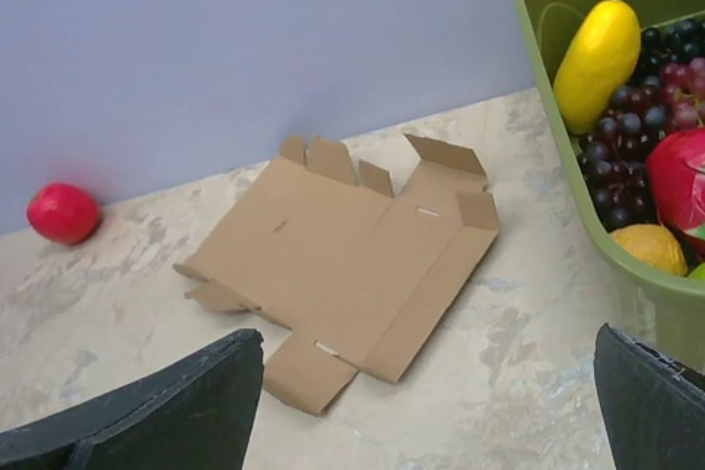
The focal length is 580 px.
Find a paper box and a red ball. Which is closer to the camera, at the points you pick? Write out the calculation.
Paper box: pixel (346, 262), depth ≈ 59.1 cm
Red ball: pixel (63, 210), depth ≈ 70.7 cm
Comparison: 59.1 < 70.7
Answer: paper box
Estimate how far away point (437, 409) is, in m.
0.47
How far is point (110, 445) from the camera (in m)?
0.08
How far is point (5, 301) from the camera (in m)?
0.73
